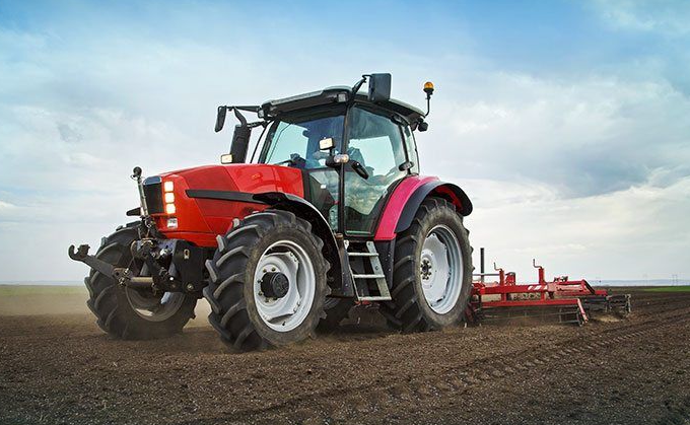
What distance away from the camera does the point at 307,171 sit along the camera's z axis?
683cm

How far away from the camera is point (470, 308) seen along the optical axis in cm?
836

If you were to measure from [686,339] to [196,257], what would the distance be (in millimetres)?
5723

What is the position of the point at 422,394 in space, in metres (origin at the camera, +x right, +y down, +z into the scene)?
(0.49, 1.15, 3.73)

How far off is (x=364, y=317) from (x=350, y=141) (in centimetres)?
269

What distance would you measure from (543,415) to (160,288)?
343cm

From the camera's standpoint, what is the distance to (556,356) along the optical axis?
5361 mm

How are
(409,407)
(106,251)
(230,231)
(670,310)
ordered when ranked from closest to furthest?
(409,407), (230,231), (106,251), (670,310)

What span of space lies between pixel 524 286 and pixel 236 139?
440 cm

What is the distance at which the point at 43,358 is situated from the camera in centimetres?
492

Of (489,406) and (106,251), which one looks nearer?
(489,406)

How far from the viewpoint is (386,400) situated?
11.6ft

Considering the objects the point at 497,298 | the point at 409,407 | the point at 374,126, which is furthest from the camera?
the point at 497,298

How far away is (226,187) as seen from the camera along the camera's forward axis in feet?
19.1

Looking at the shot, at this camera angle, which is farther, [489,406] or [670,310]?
[670,310]

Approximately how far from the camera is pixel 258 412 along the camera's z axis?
10.5ft

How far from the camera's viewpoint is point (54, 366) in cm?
452

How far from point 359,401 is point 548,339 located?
3674 mm

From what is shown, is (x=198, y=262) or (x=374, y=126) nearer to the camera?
(x=198, y=262)

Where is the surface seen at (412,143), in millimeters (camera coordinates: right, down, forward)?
(933, -956, 8196)

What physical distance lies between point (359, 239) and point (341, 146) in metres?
1.10

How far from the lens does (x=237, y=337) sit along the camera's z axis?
485cm

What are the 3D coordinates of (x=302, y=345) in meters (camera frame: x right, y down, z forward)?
(-0.40, 1.26, 5.60)
